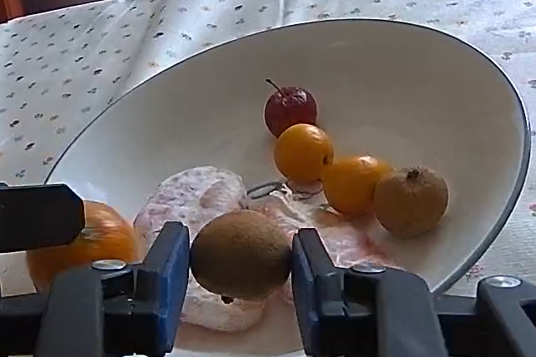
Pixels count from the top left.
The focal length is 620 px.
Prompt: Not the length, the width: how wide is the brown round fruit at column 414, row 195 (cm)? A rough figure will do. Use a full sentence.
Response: The estimated width of the brown round fruit at column 414, row 195 is 3 centimetres.

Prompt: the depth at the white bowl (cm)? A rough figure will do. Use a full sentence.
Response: Relative to the camera, the white bowl sits at a depth of 27 centimetres.

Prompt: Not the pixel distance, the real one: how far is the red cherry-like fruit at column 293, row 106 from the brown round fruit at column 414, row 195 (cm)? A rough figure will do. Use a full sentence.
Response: As the crow flies, the red cherry-like fruit at column 293, row 106 to the brown round fruit at column 414, row 195 is 9 centimetres.

